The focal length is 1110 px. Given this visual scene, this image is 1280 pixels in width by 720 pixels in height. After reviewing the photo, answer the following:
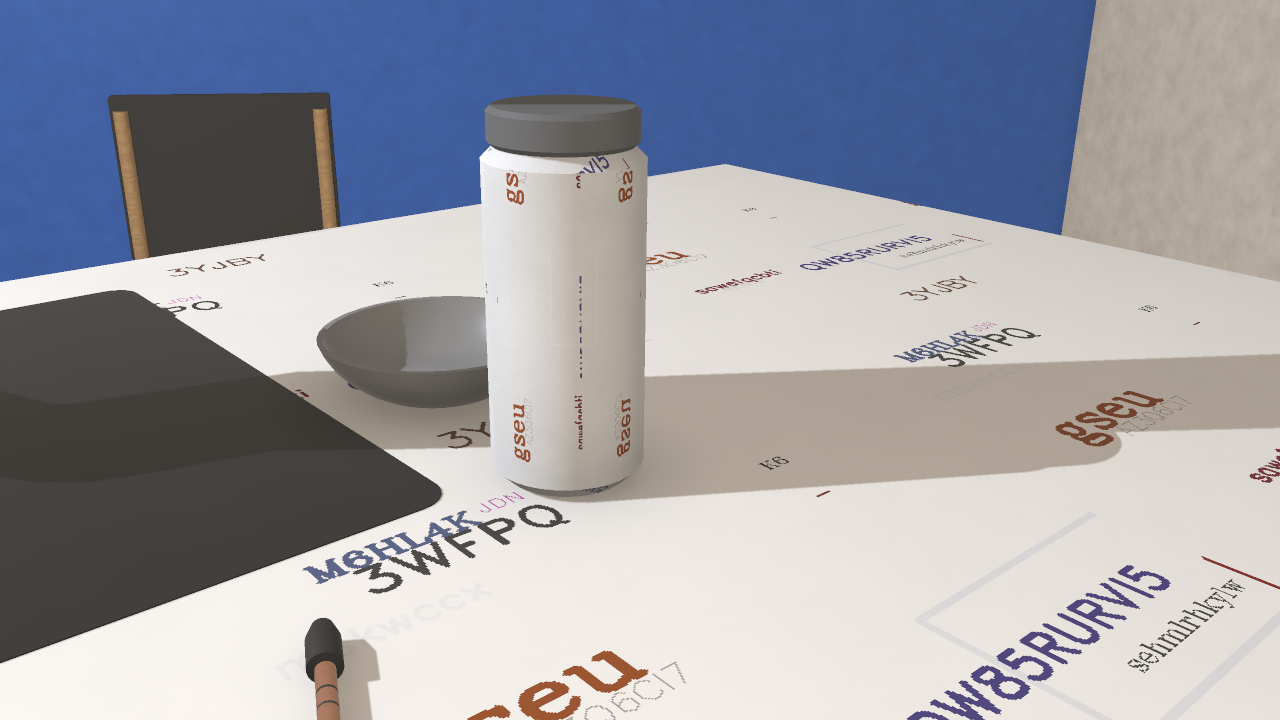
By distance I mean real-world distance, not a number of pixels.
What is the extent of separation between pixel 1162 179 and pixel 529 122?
3.386m

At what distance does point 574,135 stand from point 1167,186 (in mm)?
3360

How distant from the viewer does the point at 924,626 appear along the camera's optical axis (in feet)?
1.206

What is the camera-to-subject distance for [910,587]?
390 mm

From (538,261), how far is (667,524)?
112 mm

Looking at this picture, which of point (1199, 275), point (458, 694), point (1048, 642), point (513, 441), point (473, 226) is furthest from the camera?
point (473, 226)

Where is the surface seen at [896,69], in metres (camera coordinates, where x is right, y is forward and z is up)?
(0.824, 3.578, 0.933)

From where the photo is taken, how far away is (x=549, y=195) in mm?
400

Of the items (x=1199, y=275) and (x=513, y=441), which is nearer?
(x=513, y=441)

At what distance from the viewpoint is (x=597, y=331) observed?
1.382ft

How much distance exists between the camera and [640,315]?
1.436ft

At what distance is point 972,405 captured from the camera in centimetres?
54.4

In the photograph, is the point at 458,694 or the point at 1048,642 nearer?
the point at 458,694

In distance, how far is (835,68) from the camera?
3540 millimetres

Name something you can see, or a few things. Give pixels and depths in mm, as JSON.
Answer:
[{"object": "bowl", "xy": [413, 347], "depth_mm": 584}, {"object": "jar", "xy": [565, 290], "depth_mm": 412}]

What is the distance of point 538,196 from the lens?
15.78 inches

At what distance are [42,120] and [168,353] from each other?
3.032 m

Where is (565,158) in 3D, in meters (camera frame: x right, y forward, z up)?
(-0.027, 0.400, 0.072)
